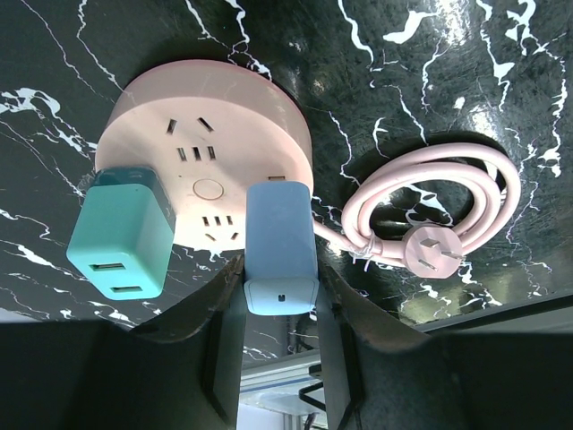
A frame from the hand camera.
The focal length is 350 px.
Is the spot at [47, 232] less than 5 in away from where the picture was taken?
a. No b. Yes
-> a
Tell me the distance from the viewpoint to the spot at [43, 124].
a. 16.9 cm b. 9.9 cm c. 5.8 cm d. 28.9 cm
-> a
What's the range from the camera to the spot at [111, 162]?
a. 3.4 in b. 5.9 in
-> b
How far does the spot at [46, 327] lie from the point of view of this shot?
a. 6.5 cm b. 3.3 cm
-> b
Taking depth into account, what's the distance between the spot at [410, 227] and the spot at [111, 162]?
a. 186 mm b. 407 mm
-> a
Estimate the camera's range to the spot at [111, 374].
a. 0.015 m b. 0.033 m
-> b
